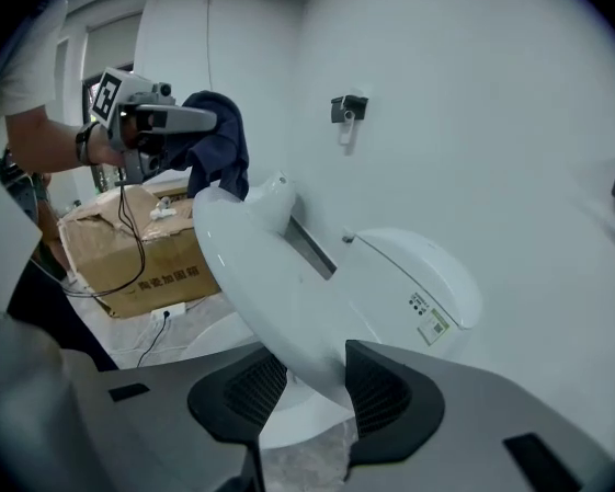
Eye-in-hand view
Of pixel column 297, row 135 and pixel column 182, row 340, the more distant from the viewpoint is pixel column 297, row 135.
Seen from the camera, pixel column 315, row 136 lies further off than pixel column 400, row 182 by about 50.8 centimeters.
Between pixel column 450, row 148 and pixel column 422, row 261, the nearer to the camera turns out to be pixel column 422, row 261.
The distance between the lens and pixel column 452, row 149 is 38.4 centimeters.
